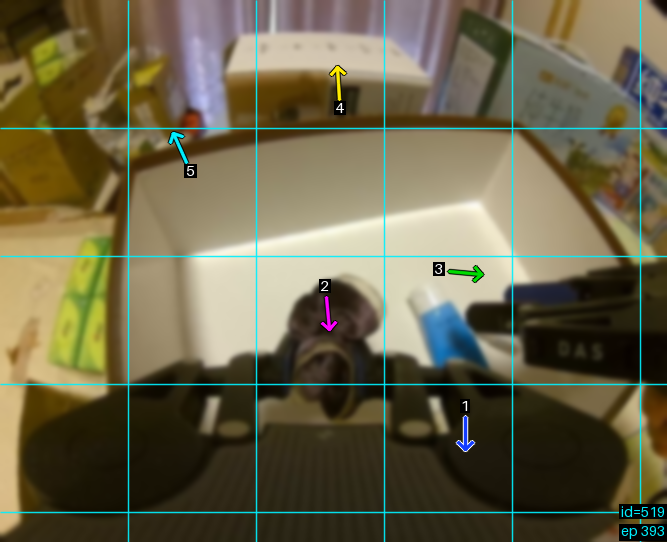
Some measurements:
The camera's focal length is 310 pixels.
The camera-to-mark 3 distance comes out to 0.279 m.
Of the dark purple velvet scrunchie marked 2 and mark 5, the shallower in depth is the dark purple velvet scrunchie marked 2.
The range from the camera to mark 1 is 0.050 m.
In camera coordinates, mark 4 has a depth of 0.224 m.
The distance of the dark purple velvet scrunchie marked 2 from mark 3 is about 0.210 m.
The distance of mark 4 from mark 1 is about 0.268 m.
